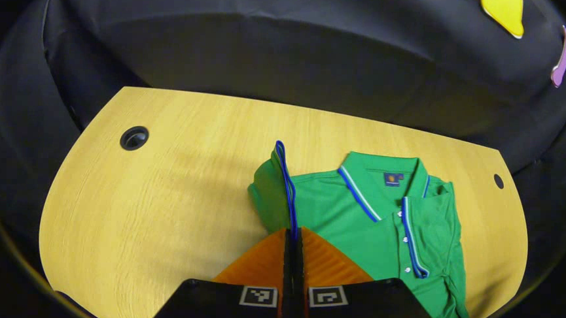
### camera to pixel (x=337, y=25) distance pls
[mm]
230 millimetres

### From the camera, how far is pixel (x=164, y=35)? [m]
0.251 metres

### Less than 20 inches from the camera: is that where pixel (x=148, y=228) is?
Yes

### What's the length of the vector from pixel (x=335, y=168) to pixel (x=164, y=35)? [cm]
37.7 centimetres

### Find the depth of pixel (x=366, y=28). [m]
0.224 metres

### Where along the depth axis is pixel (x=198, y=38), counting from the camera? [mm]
262 millimetres

